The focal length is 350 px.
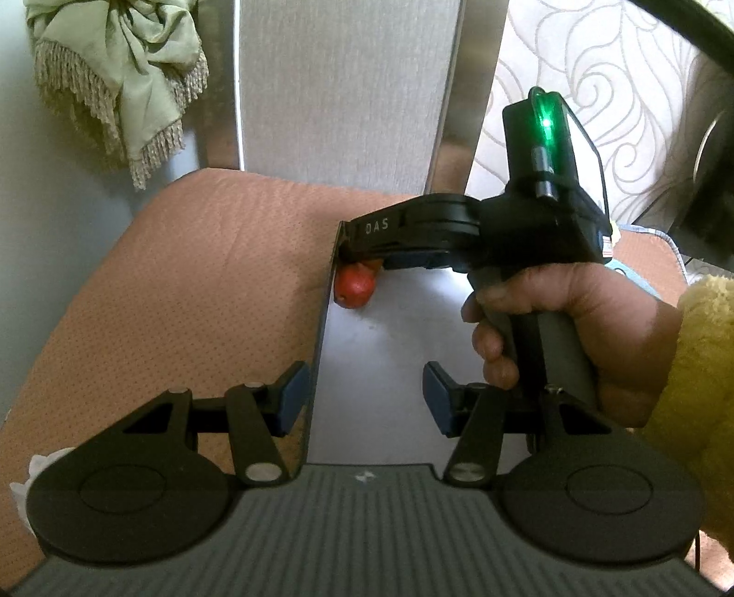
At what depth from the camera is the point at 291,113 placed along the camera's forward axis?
15.80 inches

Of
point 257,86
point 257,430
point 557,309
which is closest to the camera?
point 257,430

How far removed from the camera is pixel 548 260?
146mm

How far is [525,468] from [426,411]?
6.52 inches

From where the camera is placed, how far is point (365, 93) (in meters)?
0.38

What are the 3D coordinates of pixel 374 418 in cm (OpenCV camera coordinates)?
(0.5, 7.6, 21.2)

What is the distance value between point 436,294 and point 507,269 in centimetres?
13.5

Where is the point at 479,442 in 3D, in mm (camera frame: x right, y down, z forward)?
(25, 33, 71)

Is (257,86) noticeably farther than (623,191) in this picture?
No

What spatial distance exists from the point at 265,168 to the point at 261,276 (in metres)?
0.24

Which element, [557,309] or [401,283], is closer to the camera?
[557,309]

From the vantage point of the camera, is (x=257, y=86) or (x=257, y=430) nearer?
(x=257, y=430)

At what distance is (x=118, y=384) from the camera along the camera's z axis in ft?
0.66

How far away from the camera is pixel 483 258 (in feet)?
0.54

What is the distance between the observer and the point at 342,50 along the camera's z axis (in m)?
0.34

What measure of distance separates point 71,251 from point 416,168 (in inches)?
20.64

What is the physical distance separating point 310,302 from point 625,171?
59.1 centimetres

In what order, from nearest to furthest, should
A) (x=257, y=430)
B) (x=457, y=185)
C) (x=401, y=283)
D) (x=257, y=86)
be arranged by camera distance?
(x=257, y=430), (x=401, y=283), (x=257, y=86), (x=457, y=185)

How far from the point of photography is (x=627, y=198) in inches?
19.71

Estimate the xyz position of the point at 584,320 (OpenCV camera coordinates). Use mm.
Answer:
(98, 10, 134)

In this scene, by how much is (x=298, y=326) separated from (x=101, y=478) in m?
0.21

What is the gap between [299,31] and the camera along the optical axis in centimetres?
32.1

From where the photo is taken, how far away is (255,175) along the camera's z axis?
426mm
